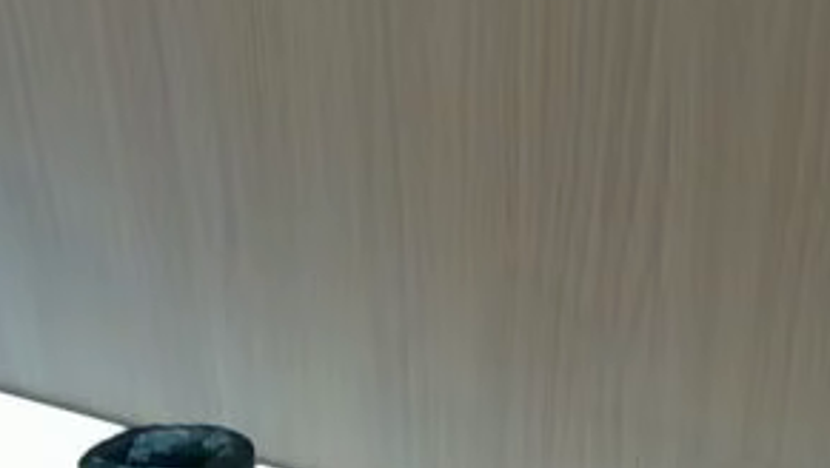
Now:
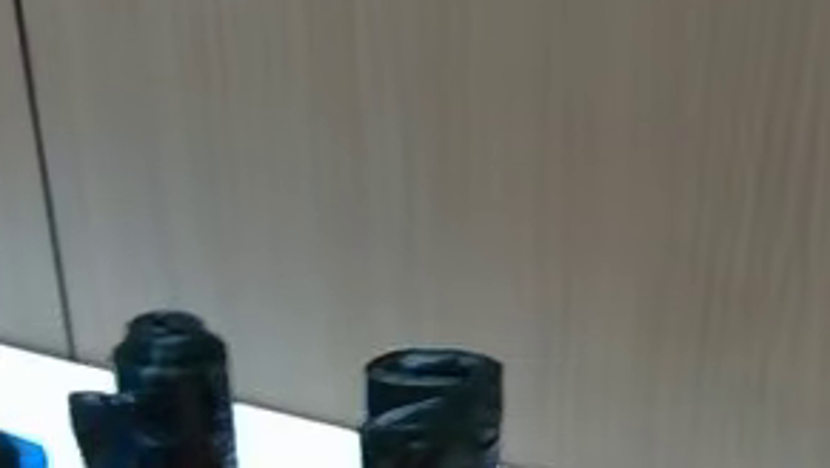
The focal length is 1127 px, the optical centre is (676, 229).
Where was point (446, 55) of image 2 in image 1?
[256, 42]
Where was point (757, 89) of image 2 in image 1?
[598, 93]
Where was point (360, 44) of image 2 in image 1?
[162, 26]
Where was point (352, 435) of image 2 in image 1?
hidden
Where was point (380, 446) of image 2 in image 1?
out of view
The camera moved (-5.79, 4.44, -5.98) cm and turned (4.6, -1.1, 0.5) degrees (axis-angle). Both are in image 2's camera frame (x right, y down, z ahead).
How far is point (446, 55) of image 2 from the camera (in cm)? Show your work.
Match in image 1: (256, 42)
Lens distortion: small
With the camera's turn undone = (256, 42) rotated by (-4.6, 1.1, -0.5) degrees = (283, 138)
Parallax in x = 283 - 446 = -163 px
Pixels from centre = 283 - 676 = -393 px
Depth = (focal length · move right - pixels from centre · move ahead) / parallax = (1127 · (-5.79) - (-393) · (-5.98)) / (-163) = (-6525.33 - 2350.14) / (-163) = -8875.47 / (-163) = 54.5 cm
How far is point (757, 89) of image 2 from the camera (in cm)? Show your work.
Match in image 1: (598, 93)
Lens distortion: small
With the camera's turn undone = (598, 93) rotated by (-4.6, 1.1, -0.5) degrees = (619, 185)
Parallax in x = 619 - 757 = -138 px
Pixels from centre = 619 - 676 = -57 px
Depth = (focal length · move right - pixels from centre · move ahead) / parallax = (1127 · (-5.79) - (-57) · (-5.98)) / (-138) = (-6525.33 - 340.86) / (-138) = -6866.19 / (-138) = 49.8 cm
